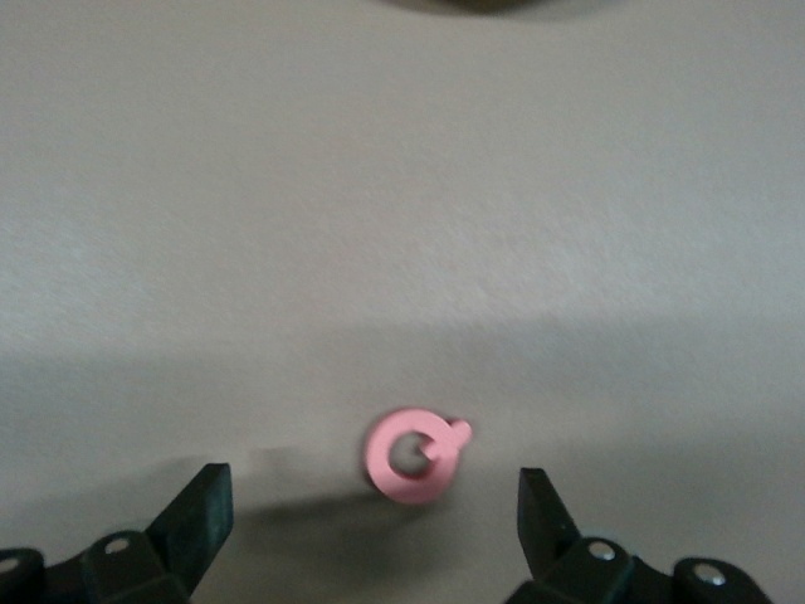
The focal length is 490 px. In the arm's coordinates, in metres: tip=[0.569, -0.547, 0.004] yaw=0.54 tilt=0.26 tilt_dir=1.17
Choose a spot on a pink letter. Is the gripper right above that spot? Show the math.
Pink letter: at (415, 454)
Where the gripper would land: (373, 487)
Error right in the picture ~ 0.017 m
Error up in the picture ~ 0.009 m
Picture right, in the arm's axes = (cos(yaw), sin(yaw)) = (cos(0.54), sin(0.54)) = (0.858, 0.514)
Picture up, in the arm's axes = (-sin(yaw), cos(yaw)) = (-0.514, 0.858)
Move = error right * picture right + error up * picture up = 0.017 * (0.858, 0.514) + 0.009 * (-0.514, 0.858) = (0.010, 0.016) m
Goal = tip + move = (0.569, -0.547) + (0.010, 0.016) = (0.579, -0.531) m
Length of the move = sqrt(0.010**2 + 0.016**2) = 0.019 m
Lined up (within 0.02 m)? 0.019 < 0.02, so yes
